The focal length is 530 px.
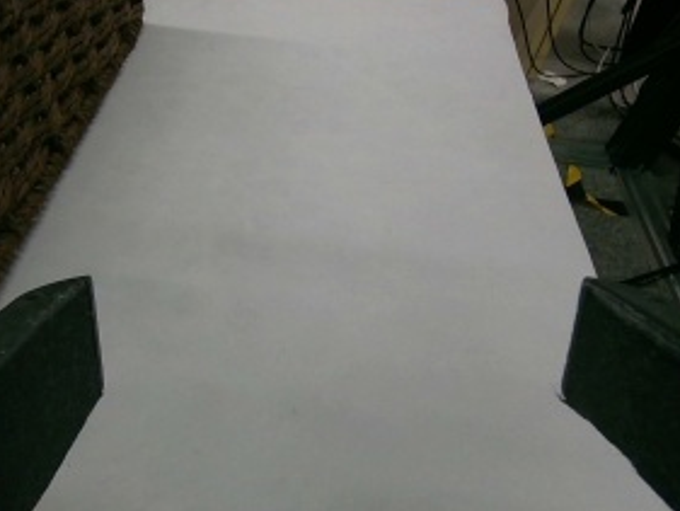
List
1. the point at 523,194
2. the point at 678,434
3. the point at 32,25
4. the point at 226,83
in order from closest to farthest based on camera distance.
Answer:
the point at 678,434 < the point at 32,25 < the point at 523,194 < the point at 226,83

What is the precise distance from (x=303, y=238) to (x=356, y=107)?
0.10m

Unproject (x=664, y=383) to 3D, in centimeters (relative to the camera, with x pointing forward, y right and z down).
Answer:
(7.5, 4.3, 1.7)

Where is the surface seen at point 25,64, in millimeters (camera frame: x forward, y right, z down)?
(180, -114, -70)

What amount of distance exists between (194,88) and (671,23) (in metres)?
1.10

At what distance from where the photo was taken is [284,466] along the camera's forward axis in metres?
0.15

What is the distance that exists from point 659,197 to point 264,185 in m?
1.34

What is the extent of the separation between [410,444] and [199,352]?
72mm

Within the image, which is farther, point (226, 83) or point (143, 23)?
point (143, 23)

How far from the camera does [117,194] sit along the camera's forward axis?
0.21 metres

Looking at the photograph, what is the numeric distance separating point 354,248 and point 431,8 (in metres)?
0.23

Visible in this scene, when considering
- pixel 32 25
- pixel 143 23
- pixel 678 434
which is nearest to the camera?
pixel 678 434

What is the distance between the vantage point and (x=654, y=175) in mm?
1376

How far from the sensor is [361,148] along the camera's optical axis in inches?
9.87

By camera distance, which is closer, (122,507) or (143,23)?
(122,507)

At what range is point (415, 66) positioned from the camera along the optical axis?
0.31 meters

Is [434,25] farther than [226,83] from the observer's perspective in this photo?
Yes

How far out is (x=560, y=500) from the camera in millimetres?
156

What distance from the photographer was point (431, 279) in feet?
0.67

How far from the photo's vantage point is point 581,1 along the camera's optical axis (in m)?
1.48

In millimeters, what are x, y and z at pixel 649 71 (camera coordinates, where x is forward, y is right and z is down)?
(1078, 590, -353)

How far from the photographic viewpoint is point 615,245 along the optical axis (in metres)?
1.22

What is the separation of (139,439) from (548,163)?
0.21 m
